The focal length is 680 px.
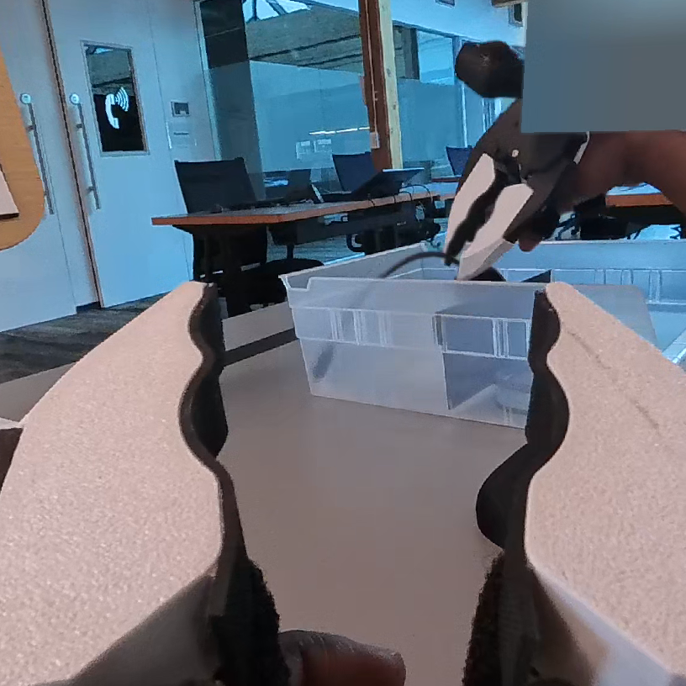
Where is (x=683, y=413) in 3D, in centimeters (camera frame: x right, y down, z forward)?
(4.6, 1.0, 8.9)

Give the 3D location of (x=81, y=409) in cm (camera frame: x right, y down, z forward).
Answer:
(-3.5, 0.9, 9.5)

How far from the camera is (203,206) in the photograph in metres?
3.290

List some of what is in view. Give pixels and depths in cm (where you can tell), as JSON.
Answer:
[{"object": "clear plastic bin", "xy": [446, 315]}, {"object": "grey table", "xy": [359, 490], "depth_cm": 38.5}]

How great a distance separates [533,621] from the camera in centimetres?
7.1

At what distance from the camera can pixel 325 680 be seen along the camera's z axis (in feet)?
0.403

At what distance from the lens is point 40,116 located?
4929 mm

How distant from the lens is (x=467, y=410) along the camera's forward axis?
0.469 metres

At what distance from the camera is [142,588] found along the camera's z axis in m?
0.071

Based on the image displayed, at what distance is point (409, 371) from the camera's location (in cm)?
48.8

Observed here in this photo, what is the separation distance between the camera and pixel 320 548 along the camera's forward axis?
1.080ft
